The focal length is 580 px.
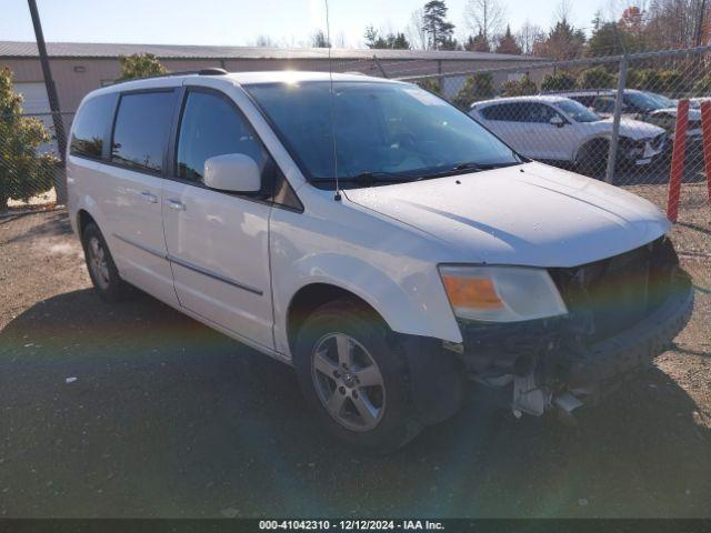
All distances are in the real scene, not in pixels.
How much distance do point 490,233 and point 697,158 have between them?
12.1m

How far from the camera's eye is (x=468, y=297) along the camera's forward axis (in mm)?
2361

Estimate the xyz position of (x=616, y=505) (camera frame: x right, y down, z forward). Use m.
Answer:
(1.13, 1.03, 2.52)

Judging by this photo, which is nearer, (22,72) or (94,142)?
(94,142)

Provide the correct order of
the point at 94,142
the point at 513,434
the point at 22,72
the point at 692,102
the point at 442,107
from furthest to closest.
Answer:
1. the point at 22,72
2. the point at 692,102
3. the point at 94,142
4. the point at 442,107
5. the point at 513,434

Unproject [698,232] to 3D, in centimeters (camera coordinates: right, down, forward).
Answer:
(395, -39, 672)

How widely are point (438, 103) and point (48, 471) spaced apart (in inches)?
130

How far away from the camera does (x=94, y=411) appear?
351 centimetres

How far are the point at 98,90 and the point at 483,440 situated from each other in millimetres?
4407

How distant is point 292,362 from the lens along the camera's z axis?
10.4 feet

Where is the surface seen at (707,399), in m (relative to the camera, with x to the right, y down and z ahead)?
(1.99, 0.75, 3.30)

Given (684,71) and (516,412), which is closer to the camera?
(516,412)

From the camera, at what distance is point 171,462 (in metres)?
2.97

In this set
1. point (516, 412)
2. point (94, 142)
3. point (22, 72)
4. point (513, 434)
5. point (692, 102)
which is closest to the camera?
point (516, 412)

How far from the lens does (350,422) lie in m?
2.93

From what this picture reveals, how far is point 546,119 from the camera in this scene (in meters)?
11.9

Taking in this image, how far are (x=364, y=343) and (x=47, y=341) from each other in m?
3.21

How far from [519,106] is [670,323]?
10247 millimetres

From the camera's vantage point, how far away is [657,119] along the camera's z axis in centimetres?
1275

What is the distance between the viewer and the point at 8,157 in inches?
424

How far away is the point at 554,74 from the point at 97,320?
70.4 ft

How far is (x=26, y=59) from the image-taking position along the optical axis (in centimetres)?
2184
